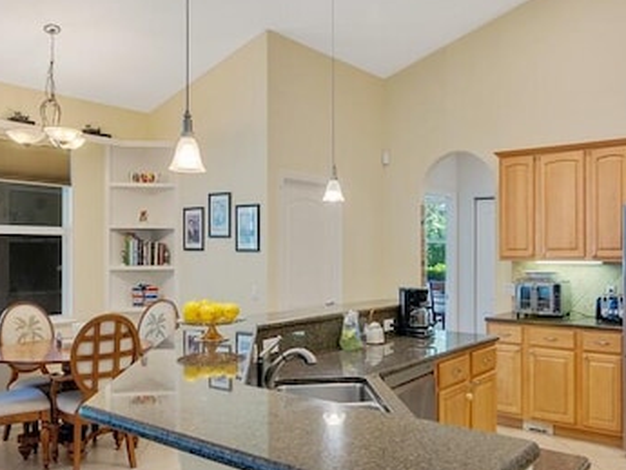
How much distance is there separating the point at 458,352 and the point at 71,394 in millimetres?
2684

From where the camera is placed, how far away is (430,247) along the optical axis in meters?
7.14

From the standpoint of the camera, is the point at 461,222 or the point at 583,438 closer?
the point at 583,438

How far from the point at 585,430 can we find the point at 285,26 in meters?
4.01

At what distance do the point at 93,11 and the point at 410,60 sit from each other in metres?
3.02

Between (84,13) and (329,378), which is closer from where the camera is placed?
(329,378)

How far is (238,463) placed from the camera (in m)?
1.15

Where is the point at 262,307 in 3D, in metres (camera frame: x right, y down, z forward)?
(-0.41, 0.60, 4.70)

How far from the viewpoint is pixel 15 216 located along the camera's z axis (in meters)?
5.07

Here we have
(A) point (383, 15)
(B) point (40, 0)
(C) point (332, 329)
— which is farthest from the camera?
(A) point (383, 15)

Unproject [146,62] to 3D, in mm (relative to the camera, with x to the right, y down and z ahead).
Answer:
(-1390, -1451, 4868)

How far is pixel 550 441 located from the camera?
14.1 ft

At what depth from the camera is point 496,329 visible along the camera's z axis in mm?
4616

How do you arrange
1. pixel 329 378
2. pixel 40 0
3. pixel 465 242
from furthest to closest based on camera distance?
pixel 465 242
pixel 40 0
pixel 329 378

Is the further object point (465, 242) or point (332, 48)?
point (465, 242)

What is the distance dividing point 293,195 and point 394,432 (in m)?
3.86

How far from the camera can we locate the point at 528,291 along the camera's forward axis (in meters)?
4.65

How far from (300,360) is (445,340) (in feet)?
3.37

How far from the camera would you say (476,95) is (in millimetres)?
5279

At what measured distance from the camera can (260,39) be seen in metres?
4.72

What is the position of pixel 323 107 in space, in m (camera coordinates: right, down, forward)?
(0.11, -1.18, 5.27)

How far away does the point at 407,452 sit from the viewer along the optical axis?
3.56 feet

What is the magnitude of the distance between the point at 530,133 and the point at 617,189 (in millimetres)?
982
